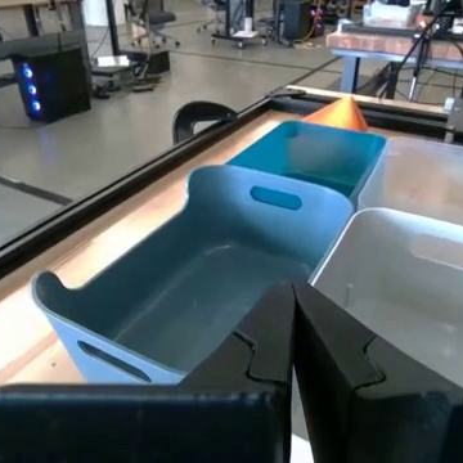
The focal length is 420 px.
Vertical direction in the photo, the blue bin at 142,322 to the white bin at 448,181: up.
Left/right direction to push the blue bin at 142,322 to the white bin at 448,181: right.
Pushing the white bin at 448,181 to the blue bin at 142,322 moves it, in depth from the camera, closer
